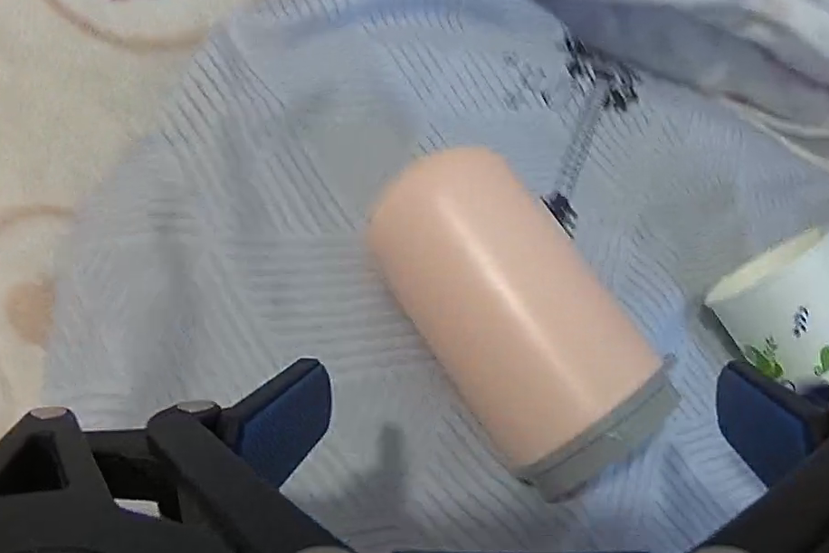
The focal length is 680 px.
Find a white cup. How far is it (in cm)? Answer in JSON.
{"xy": [805, 319], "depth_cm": 25.6}
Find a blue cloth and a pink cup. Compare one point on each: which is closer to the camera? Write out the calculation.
Blue cloth: at (222, 230), depth ≈ 22.8 cm
Pink cup: at (516, 324), depth ≈ 20.2 cm
Comparison: 20.2 < 22.8
Answer: pink cup
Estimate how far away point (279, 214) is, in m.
0.240
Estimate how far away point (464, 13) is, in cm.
31.6
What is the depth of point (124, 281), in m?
0.204
